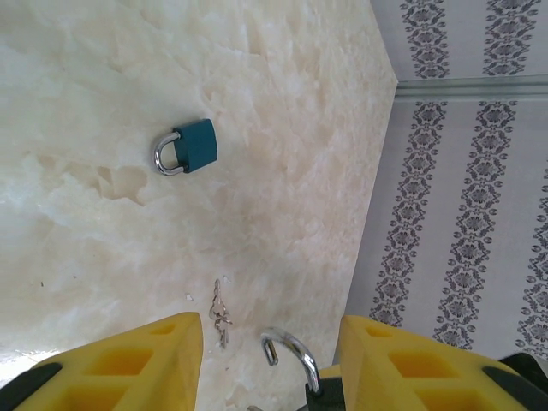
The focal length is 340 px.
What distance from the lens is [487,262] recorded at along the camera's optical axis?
668 millimetres

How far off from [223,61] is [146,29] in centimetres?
8.2

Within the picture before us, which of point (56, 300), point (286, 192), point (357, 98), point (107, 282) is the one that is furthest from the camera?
point (357, 98)

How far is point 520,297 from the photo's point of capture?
629mm

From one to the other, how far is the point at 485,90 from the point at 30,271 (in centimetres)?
86.2

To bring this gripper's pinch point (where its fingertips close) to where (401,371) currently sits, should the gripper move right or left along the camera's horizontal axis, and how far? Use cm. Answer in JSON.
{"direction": "right", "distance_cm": 2.8}

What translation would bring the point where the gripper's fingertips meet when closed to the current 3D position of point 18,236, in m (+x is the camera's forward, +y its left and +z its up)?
(0.096, 0.143, 0.018)

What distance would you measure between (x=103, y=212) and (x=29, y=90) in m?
0.085

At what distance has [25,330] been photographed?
200 millimetres

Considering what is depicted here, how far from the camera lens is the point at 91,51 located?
0.678ft

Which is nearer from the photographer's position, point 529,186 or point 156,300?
point 156,300

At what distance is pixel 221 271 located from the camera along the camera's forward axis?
1.142 feet

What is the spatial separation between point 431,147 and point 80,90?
0.754 metres

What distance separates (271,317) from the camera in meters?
0.454

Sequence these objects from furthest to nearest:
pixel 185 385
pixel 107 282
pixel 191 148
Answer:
pixel 191 148, pixel 107 282, pixel 185 385

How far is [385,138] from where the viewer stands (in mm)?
822

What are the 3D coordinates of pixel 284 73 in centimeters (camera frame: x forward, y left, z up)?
(38.7, -1.9, 15.6)

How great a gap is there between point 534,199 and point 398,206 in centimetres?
25.4

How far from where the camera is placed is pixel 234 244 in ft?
1.180

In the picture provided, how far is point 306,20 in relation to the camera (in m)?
0.407

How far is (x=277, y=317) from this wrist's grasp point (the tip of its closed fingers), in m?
0.392

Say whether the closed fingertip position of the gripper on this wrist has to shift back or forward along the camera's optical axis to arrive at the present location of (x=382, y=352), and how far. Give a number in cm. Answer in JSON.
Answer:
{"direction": "back", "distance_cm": 2.4}

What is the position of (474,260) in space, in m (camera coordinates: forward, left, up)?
(0.680, -0.420, -0.107)

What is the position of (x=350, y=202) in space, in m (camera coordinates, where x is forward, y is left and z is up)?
(0.641, -0.156, 0.011)

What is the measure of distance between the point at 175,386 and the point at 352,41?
0.570m

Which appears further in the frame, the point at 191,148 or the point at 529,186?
the point at 529,186

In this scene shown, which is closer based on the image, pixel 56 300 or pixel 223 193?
pixel 56 300
